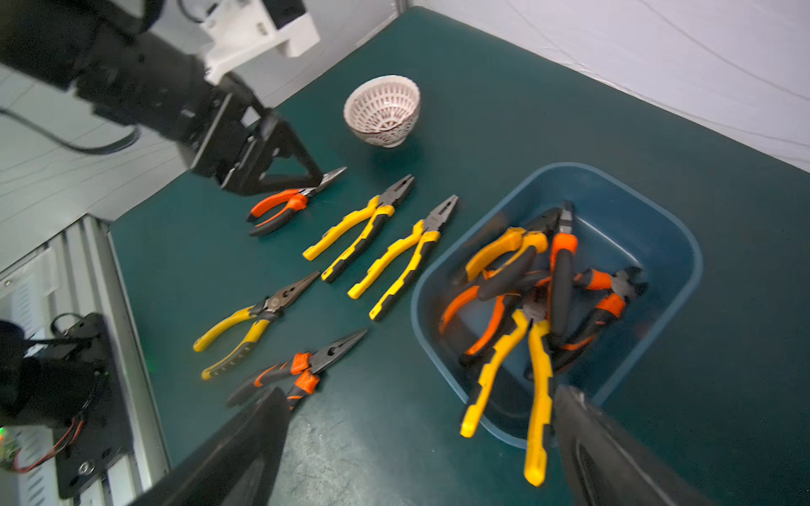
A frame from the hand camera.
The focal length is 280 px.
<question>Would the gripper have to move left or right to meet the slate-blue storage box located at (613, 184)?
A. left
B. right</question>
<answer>B</answer>
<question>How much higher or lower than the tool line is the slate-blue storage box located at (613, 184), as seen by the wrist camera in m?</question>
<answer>0.009m up</answer>
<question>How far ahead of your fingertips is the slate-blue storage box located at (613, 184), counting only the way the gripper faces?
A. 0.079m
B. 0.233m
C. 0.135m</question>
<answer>B</answer>
